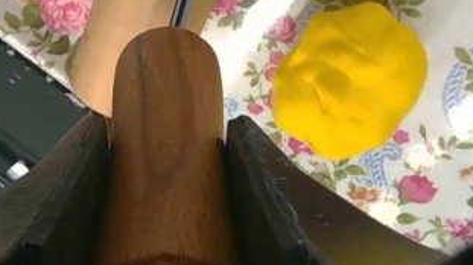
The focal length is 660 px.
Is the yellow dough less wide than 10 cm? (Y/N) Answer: Y
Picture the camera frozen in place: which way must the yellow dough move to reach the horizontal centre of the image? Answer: left
